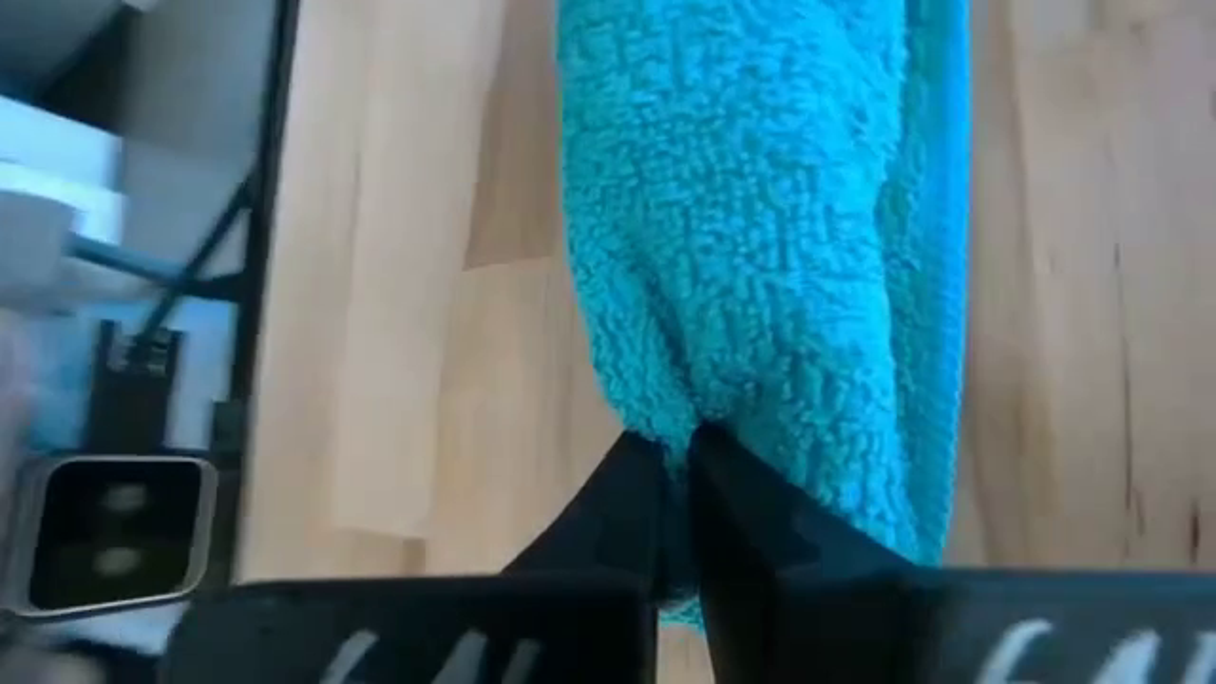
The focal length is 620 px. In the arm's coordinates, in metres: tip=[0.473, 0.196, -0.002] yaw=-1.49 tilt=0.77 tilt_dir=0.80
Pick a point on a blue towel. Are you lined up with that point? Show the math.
Blue towel: at (766, 116)
Where the gripper would land if lowered straight down: (672, 450)
Error right in the picture ~ 0.022 m
Error up in the picture ~ 0.054 m
Picture right, in the arm's axes = (cos(yaw), sin(yaw)) = (cos(-1.49), sin(-1.49)) = (0.081, -0.997)
Picture up, in the arm's axes = (-sin(yaw), cos(yaw)) = (0.997, 0.081)
Move = error right * picture right + error up * picture up = 0.022 * (0.081, -0.997) + 0.054 * (0.997, 0.081) = (0.056, -0.018) m
New position = tip + move = (0.473, 0.196) + (0.056, -0.018) = (0.529, 0.178) m
Distance to move = sqrt(0.056**2 + (-0.018)**2) = 0.059 m
Lined up (within 0.02 m)? 0.059 >= 0.02, so no
